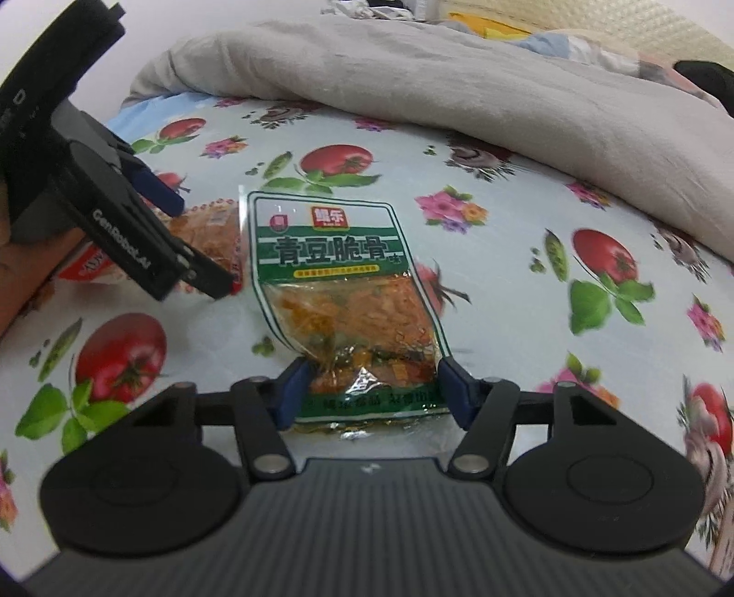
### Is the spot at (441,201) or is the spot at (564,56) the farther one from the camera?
spot at (564,56)

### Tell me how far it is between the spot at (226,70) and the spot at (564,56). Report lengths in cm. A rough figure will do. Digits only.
67

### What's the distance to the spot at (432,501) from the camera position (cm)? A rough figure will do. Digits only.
5

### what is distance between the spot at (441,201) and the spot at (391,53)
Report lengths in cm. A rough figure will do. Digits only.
26

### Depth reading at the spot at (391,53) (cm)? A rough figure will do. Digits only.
37

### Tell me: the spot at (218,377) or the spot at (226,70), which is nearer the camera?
spot at (218,377)

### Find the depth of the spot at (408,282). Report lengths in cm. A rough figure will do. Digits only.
16

